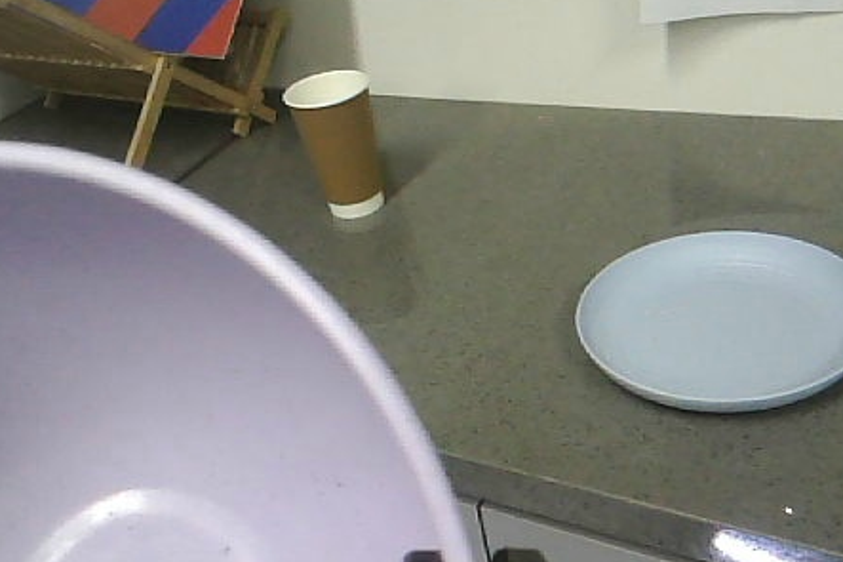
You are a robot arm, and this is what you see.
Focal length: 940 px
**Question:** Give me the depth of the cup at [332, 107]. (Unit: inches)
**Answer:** That's 36.8 inches.

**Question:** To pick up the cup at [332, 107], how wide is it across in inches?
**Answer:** Roughly 2.8 inches.

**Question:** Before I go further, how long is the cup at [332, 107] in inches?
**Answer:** My estimate is 5.9 inches.

